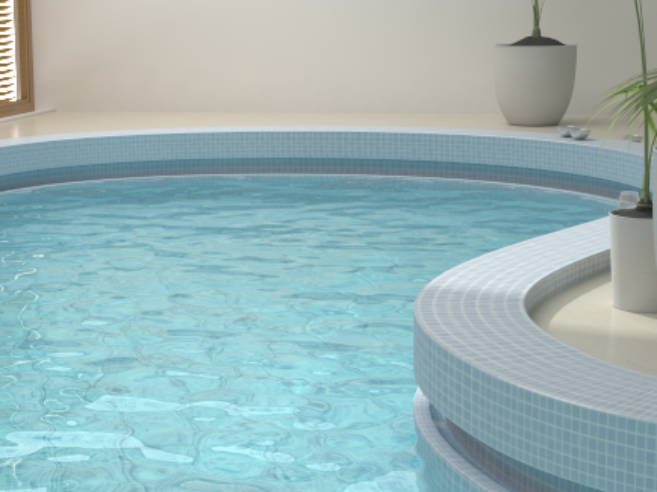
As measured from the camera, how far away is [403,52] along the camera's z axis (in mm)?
12263

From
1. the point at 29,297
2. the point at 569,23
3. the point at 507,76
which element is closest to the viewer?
the point at 29,297

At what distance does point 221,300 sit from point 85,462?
2149 mm

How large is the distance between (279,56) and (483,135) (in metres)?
3.35

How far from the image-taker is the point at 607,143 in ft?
29.9

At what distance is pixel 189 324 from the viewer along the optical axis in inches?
220

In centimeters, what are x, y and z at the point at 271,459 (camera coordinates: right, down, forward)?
(-17, 63, 398)

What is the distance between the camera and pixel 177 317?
18.7 ft

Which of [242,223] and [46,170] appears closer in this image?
[242,223]

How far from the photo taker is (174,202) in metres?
8.88

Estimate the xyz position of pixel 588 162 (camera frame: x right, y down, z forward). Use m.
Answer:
(1.68, -0.55, 9.05)

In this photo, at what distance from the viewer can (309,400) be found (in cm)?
456

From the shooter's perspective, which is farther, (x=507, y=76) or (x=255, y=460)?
(x=507, y=76)

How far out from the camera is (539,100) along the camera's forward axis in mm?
10939

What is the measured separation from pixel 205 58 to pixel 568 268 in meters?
8.01

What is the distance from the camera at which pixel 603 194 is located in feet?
29.9

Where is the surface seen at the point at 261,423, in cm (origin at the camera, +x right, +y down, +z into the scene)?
(-22, 56, 431)

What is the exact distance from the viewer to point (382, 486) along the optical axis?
3786 millimetres

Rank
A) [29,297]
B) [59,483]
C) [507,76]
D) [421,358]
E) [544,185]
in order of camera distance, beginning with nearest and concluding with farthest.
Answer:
1. [59,483]
2. [421,358]
3. [29,297]
4. [544,185]
5. [507,76]

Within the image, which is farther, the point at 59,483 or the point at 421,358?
the point at 421,358

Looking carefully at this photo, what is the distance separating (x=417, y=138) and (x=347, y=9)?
2776 millimetres

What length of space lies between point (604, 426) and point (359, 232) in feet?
14.5

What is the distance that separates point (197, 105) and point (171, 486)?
9247mm
